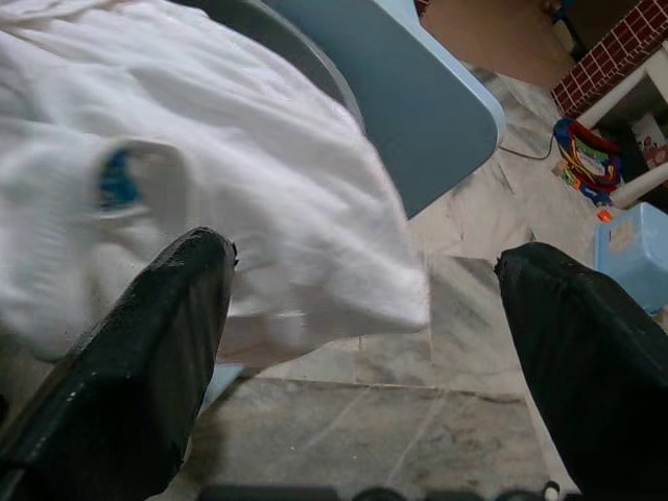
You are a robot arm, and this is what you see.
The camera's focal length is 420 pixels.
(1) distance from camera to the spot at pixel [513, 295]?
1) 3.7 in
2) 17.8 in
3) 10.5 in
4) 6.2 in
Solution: 1
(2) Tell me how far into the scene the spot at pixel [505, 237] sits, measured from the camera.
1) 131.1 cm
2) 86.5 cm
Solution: 1
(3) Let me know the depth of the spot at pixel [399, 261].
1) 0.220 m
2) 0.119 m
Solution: 1
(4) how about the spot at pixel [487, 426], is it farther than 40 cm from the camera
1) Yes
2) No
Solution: 1
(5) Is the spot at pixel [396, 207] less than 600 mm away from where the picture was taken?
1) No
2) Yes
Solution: 2
